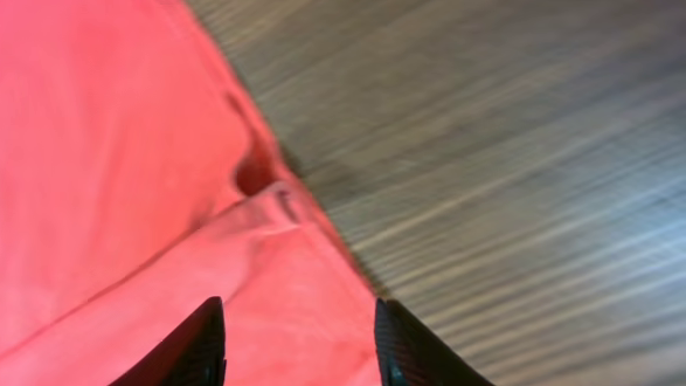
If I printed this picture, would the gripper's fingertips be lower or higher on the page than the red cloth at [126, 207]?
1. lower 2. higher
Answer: 1. lower
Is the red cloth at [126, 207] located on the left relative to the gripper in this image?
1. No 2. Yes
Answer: 2. Yes
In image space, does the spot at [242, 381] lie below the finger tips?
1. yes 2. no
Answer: 1. yes
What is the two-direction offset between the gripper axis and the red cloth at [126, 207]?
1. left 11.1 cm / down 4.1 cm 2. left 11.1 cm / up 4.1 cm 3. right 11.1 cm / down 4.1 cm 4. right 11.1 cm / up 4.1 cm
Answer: 1. left 11.1 cm / down 4.1 cm
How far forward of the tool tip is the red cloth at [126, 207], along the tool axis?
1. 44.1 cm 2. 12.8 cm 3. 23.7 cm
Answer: 2. 12.8 cm
